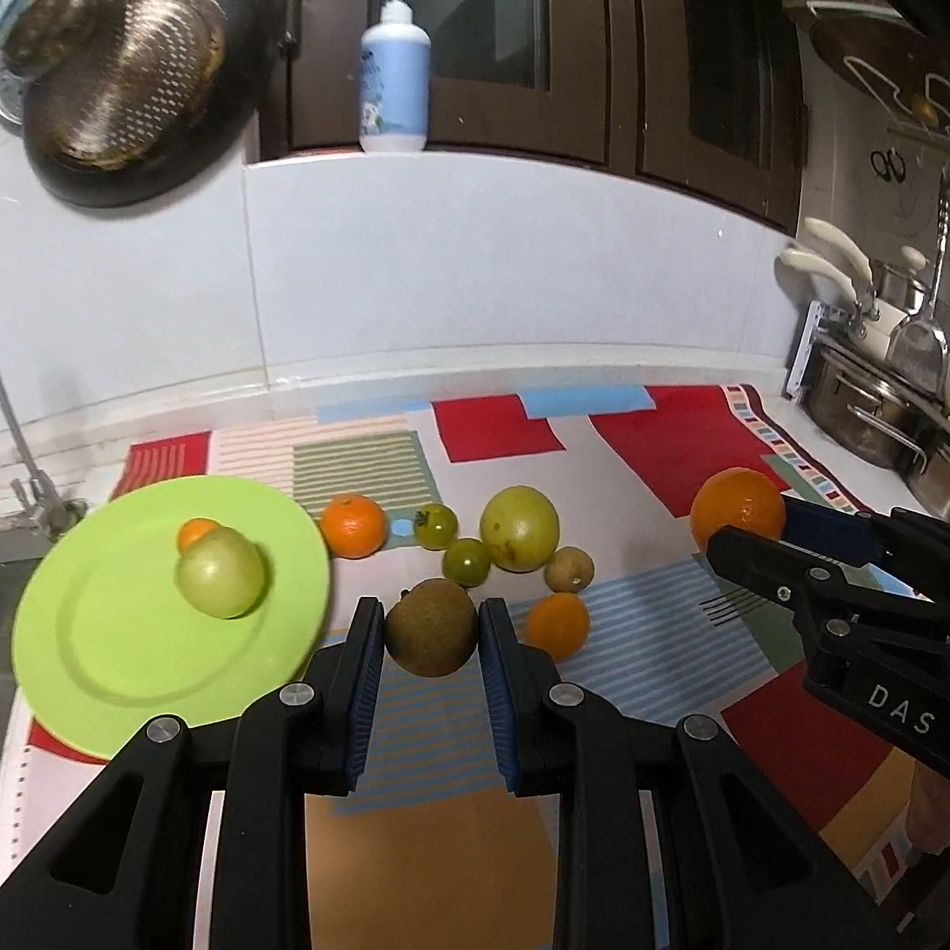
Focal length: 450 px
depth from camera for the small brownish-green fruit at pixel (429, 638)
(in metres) 0.109 m.
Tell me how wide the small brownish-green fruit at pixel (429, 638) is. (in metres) 0.026 m.
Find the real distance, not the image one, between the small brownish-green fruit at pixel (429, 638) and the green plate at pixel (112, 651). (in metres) 0.215 m.
